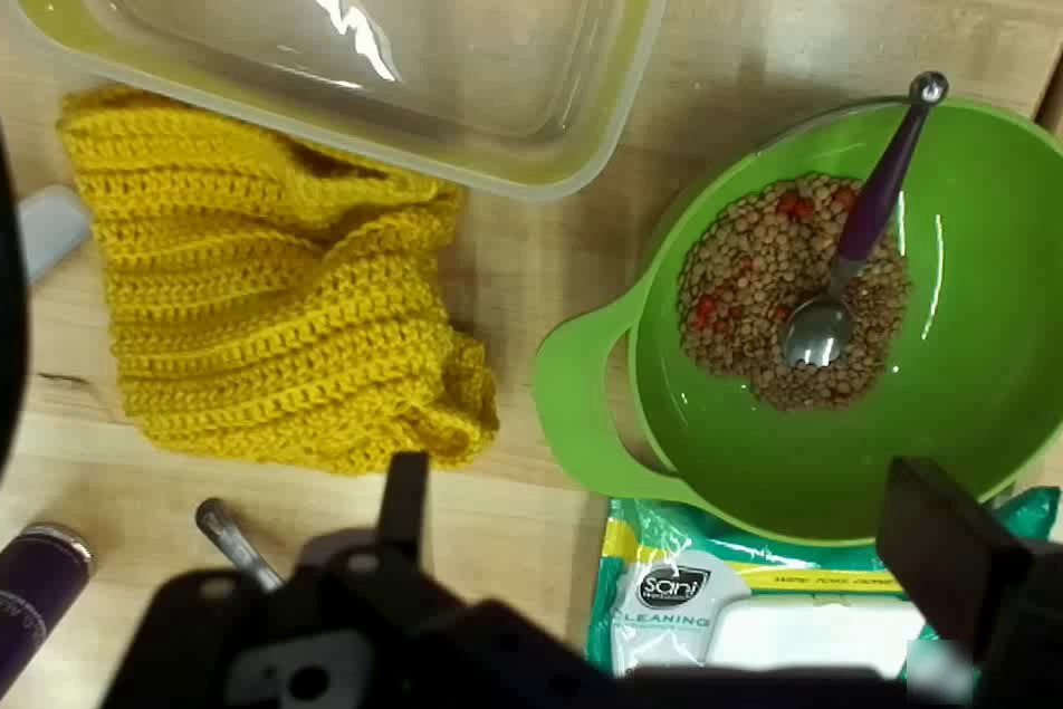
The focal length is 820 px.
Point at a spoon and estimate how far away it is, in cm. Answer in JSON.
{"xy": [874, 208], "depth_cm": 31.5}
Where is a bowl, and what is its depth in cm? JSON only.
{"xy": [1005, 289], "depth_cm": 35.8}
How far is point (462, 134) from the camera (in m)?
0.372
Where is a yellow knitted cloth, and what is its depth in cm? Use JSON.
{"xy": [274, 300], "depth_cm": 34.3}
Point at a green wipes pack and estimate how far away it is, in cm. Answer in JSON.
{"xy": [765, 620], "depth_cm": 43.1}
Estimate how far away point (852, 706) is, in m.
0.092
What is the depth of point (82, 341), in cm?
41.4
